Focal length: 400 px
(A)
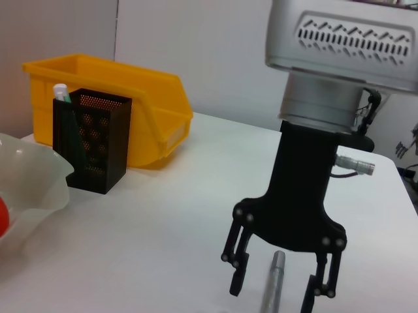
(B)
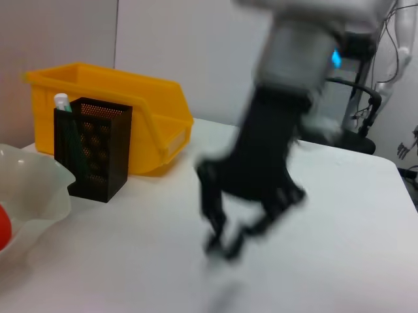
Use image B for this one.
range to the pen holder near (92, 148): 47 centimetres
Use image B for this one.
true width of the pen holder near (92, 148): 9 centimetres
